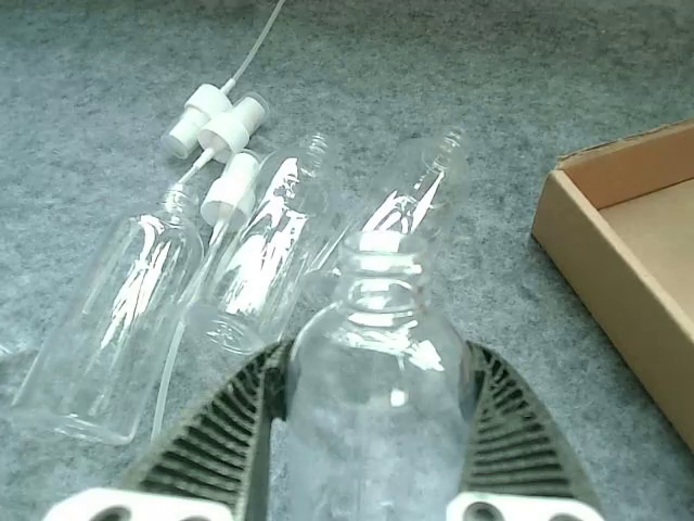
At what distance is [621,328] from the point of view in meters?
0.19

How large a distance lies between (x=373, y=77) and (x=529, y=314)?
0.593 ft

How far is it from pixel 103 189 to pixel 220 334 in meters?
0.12

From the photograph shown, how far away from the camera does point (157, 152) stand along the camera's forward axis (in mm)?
279

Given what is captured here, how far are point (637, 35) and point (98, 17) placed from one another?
14.92 inches

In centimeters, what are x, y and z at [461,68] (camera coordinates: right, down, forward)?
(6.4, -12.1, 30.8)

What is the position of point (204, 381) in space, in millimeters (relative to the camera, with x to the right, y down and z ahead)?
(-63, 49, 200)

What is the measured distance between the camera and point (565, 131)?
27.2 centimetres

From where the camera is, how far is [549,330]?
0.20 meters

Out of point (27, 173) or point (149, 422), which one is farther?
point (27, 173)

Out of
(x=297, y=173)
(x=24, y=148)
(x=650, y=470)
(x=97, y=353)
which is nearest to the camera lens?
(x=650, y=470)

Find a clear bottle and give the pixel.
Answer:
[374, 423]

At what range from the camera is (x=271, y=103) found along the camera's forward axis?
0.30 metres

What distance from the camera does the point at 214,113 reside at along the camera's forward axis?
27.1cm

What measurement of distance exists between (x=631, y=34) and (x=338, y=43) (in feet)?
0.63

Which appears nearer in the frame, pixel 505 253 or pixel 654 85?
pixel 505 253

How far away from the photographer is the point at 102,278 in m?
0.23

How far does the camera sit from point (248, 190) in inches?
9.42
